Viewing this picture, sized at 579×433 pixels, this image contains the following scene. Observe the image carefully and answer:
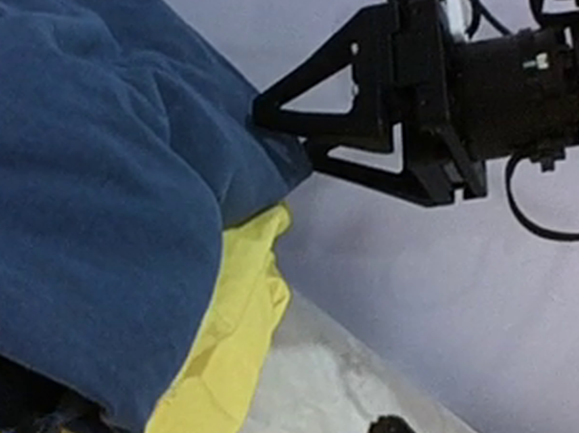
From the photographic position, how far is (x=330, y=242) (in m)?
0.49

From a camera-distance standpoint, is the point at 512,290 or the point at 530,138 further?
the point at 512,290

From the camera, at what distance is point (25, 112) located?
15.9 cm

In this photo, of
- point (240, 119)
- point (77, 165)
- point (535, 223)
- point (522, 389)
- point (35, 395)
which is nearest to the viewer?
point (35, 395)

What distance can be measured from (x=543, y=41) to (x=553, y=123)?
1.39 inches

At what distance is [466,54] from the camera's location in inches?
10.78

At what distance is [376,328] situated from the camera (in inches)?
19.68

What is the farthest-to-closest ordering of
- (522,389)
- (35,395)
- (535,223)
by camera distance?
1. (522,389)
2. (535,223)
3. (35,395)

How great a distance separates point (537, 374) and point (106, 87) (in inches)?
16.44

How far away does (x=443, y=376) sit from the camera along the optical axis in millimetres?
497

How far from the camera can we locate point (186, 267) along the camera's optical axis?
17.5 cm

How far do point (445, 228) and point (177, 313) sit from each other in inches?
12.83

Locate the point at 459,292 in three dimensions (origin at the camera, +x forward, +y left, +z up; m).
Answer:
(0.471, -0.125, -0.057)

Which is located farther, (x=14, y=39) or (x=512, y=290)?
(x=512, y=290)

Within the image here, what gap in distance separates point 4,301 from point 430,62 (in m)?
0.20

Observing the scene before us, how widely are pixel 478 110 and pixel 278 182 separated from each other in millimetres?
99

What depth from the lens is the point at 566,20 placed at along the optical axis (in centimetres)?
26.1

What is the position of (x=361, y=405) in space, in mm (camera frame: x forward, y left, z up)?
(385, -44, -114)

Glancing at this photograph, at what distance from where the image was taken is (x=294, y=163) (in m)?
0.33

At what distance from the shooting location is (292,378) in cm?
36.6

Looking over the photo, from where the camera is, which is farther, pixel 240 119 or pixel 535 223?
pixel 535 223

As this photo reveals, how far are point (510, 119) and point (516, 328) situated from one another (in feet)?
0.82

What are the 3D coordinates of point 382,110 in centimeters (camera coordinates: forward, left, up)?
(26.6, -3.9, 4.3)
